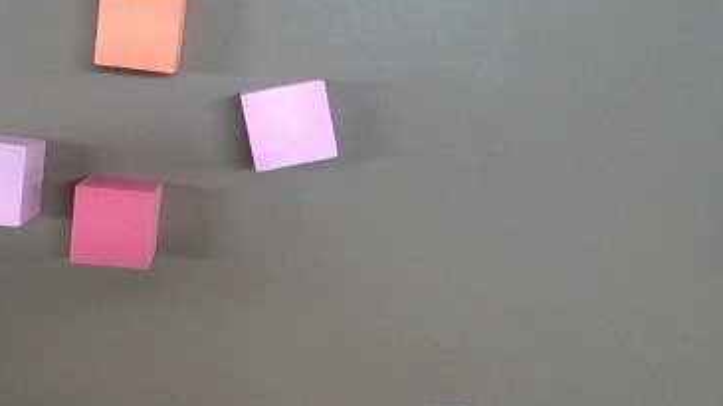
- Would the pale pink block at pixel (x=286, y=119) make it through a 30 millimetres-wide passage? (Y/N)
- N
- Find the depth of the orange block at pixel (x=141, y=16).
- About 558 millimetres from the camera.
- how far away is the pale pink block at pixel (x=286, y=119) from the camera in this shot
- I'd say 567 millimetres.
